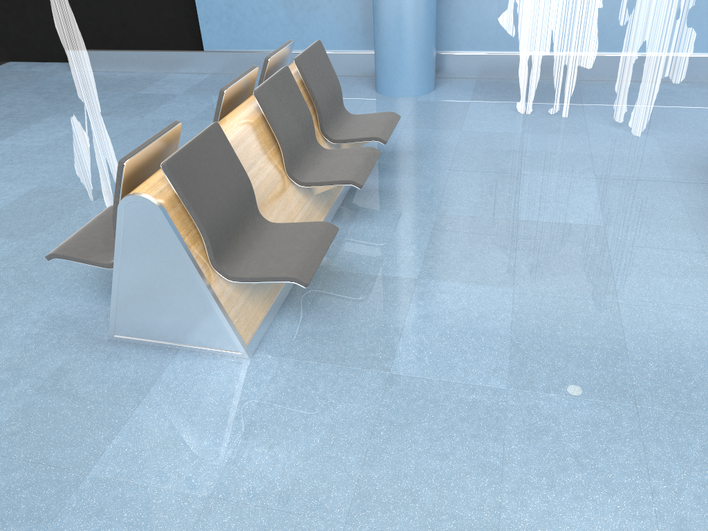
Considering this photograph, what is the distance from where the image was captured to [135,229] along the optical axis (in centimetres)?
252

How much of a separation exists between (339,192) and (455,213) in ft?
2.56

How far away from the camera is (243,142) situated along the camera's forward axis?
3.09 m

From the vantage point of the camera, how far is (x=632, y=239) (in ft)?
11.3

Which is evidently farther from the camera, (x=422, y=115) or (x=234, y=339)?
(x=422, y=115)

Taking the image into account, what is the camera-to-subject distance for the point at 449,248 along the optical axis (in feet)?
11.4

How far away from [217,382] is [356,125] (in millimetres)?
2166

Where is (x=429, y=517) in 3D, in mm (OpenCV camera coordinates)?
(249, 837, 2036)

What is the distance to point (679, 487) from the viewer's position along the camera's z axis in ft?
6.83

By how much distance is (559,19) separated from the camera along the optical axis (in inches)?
189

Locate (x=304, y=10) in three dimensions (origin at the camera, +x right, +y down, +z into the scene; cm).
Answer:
(-51, -264, 634)

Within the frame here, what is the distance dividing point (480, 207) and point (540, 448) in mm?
1933

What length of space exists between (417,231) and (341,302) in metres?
0.82

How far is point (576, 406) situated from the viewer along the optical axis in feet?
7.93

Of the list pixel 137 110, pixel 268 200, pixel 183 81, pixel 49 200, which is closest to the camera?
pixel 268 200

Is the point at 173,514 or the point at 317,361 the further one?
the point at 317,361

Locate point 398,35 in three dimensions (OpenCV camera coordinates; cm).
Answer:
(40, -208, 555)

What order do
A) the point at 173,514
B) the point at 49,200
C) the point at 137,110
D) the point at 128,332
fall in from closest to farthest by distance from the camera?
the point at 173,514 < the point at 128,332 < the point at 49,200 < the point at 137,110

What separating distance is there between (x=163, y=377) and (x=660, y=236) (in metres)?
2.76

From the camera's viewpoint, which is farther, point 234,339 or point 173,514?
point 234,339

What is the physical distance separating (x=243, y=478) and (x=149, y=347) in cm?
94

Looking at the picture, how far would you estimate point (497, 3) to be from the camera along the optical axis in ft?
19.2

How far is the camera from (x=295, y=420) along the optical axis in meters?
2.43
